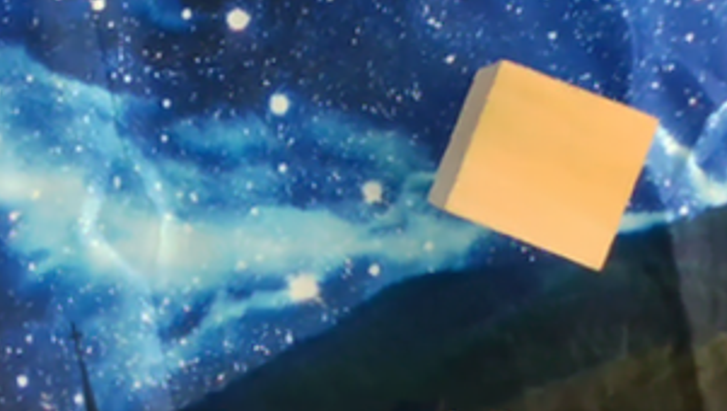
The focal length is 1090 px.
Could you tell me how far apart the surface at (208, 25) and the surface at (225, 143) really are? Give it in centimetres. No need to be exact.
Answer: roughly 5 centimetres
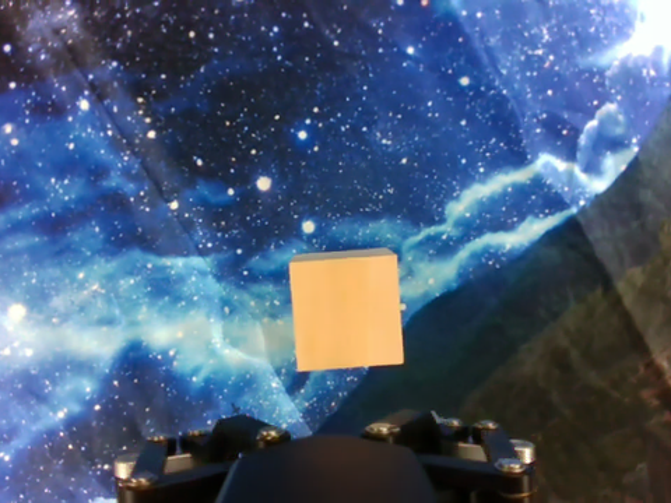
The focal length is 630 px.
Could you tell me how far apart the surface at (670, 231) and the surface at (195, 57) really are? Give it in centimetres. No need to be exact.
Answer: roughly 31 centimetres
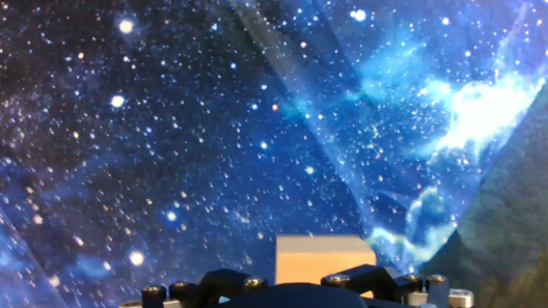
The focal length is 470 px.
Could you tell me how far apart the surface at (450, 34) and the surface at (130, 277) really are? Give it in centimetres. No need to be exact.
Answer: roughly 29 centimetres
